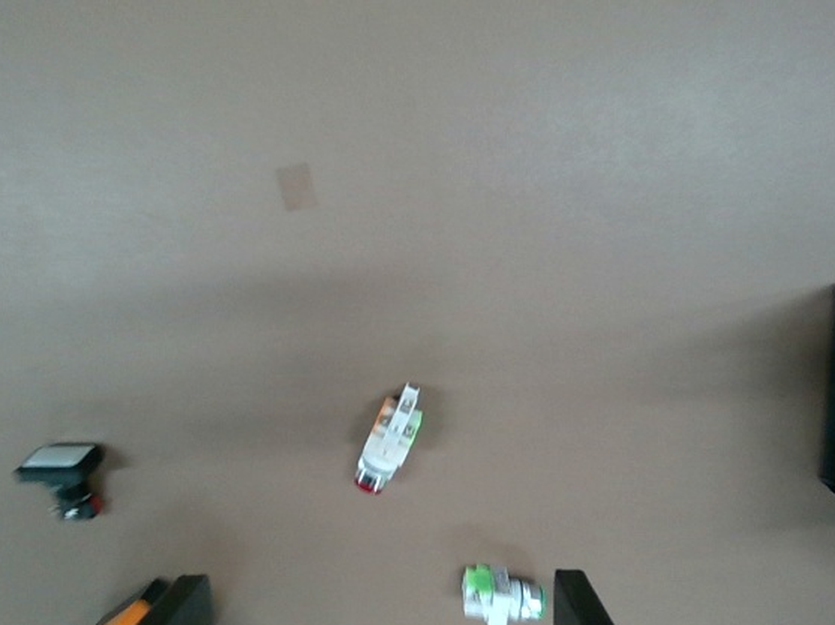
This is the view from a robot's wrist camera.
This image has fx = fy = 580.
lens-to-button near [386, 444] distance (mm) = 412
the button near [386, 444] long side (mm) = 85
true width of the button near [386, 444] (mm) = 31
